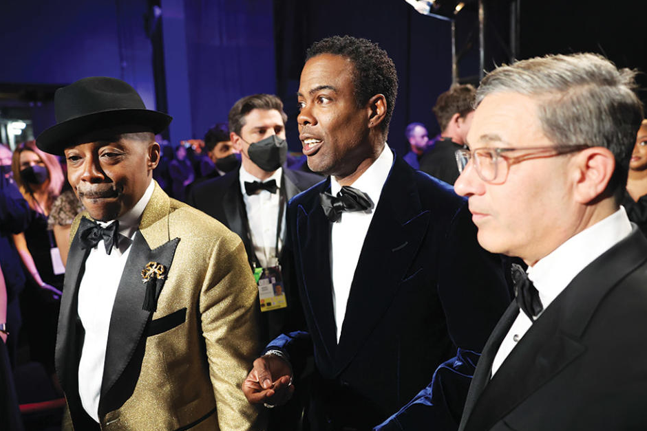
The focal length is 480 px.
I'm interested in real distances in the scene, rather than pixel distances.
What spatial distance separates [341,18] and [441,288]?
940 centimetres

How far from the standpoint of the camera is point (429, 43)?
8494 millimetres

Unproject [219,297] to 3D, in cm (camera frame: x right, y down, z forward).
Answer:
(-33, 26, 153)

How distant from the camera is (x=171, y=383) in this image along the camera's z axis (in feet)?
4.92

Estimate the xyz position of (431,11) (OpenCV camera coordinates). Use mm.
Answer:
(1197, -2258, 5267)

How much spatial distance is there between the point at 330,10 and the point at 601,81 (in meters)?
10.2

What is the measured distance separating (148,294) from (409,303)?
0.80 metres

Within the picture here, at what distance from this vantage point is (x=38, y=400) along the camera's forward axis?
367 centimetres

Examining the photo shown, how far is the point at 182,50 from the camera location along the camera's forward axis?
12.0 m

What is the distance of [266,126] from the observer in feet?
10.1

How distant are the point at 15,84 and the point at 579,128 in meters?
13.5

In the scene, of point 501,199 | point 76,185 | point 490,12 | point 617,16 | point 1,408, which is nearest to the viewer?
point 501,199

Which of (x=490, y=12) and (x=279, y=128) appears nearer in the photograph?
(x=279, y=128)

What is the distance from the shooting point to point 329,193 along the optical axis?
1.69m

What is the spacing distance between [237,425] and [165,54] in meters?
12.0

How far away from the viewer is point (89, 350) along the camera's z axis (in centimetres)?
157

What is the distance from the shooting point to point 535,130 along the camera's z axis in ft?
2.84

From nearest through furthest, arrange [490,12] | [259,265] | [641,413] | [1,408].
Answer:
[641,413] → [1,408] → [259,265] → [490,12]

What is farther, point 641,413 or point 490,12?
point 490,12

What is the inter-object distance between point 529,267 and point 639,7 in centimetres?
427

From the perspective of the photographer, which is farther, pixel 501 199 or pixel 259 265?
pixel 259 265

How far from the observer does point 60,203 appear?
3.03m

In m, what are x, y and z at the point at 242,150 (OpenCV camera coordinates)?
(-0.54, -0.43, 3.17)
